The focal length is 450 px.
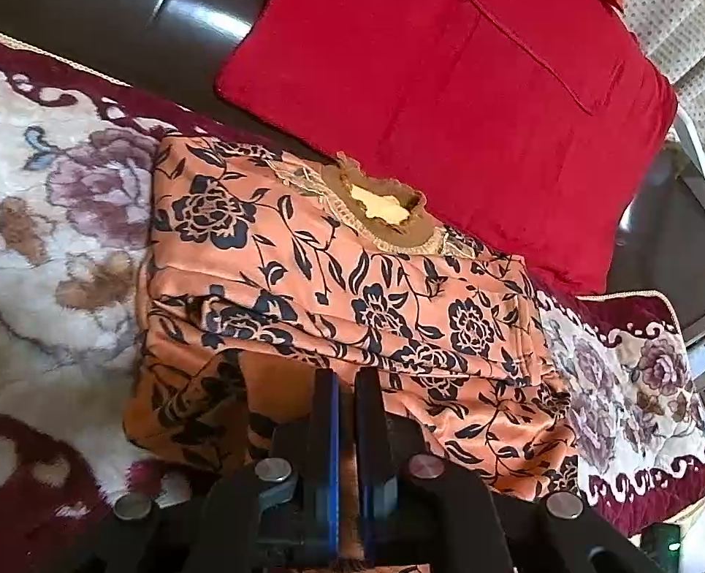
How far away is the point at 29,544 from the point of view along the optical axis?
16.3 cm

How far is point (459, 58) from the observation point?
591mm

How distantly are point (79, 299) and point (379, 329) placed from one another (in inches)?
9.14

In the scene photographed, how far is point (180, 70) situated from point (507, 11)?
0.505 meters

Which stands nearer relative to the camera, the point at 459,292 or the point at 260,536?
the point at 260,536

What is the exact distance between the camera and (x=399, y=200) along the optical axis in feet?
1.815

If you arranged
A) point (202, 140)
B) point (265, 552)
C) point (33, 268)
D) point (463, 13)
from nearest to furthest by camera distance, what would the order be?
point (265, 552)
point (33, 268)
point (202, 140)
point (463, 13)

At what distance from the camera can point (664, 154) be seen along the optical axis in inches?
41.30

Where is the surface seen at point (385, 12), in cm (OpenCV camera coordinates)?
(4.6, -36.5, 51.9)

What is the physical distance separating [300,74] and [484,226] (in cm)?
38.4

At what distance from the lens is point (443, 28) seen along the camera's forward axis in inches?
22.33

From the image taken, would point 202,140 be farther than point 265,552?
Yes

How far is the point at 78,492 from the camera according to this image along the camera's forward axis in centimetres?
19.4

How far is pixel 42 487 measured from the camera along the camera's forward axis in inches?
7.19

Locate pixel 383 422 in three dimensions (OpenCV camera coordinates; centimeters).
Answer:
(0.7, 3.1, 9.8)

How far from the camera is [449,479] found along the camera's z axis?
0.251ft

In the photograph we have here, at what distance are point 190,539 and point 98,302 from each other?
24.6cm

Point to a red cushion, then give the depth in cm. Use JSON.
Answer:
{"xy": [451, 76], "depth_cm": 59.6}
